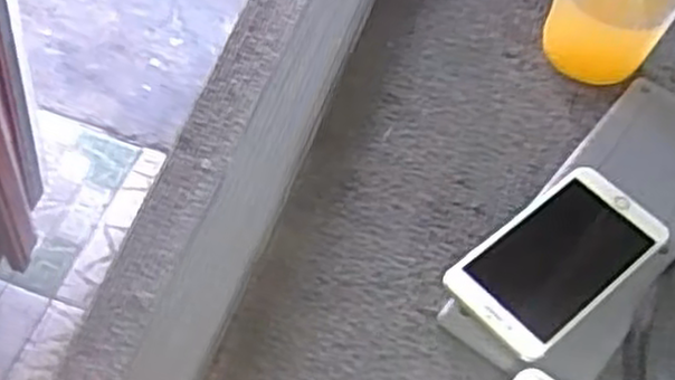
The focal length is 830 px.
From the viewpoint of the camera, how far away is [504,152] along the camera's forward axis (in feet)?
2.099

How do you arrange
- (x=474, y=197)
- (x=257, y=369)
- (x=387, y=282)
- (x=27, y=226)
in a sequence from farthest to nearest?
(x=27, y=226), (x=474, y=197), (x=387, y=282), (x=257, y=369)

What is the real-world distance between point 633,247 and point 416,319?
0.158 meters

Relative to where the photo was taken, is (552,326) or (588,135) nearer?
(552,326)

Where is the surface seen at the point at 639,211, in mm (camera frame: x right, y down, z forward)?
(208, 16, 603)

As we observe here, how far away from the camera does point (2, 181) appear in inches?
49.20

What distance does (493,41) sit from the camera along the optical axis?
71.0 cm

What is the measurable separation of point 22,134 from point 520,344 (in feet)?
3.304

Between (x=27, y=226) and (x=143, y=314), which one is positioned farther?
(x=27, y=226)

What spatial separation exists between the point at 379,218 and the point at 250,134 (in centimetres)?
11.0

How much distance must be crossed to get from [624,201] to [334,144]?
206 mm

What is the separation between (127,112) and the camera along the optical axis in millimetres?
1780

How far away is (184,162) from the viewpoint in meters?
0.581

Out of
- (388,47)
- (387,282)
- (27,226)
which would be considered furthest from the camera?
(27,226)

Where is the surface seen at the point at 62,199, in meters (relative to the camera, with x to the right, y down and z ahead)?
(-0.552, 0.019, 1.620)

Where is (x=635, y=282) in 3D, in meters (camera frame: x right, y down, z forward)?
(0.194, 0.061, 0.567)

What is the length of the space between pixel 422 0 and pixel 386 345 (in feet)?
1.081

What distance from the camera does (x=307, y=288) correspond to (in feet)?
1.765

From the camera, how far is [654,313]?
56.8 cm

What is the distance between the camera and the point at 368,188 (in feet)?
1.964

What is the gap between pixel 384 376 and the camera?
51.3 centimetres

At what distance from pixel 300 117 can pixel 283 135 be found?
0.077ft

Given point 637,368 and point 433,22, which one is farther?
point 433,22
